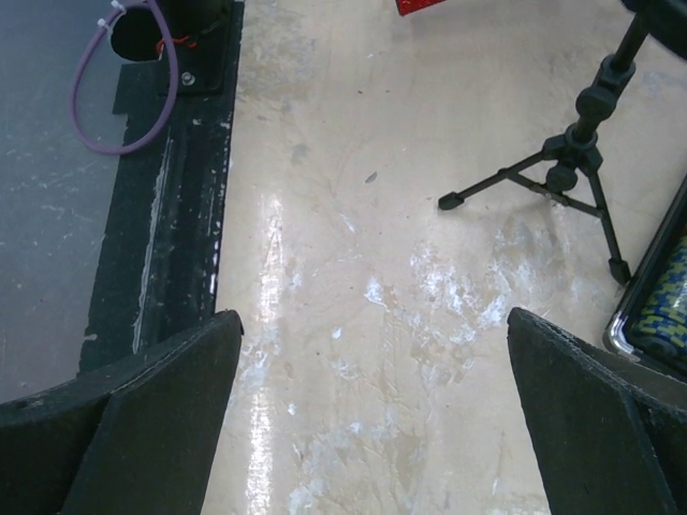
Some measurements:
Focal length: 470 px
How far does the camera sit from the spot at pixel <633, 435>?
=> Maybe 0.076 meters.
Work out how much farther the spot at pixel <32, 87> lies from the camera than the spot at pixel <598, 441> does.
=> It's 0.443 meters deeper.
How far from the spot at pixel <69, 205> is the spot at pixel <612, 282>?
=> I'd say 0.505 meters.
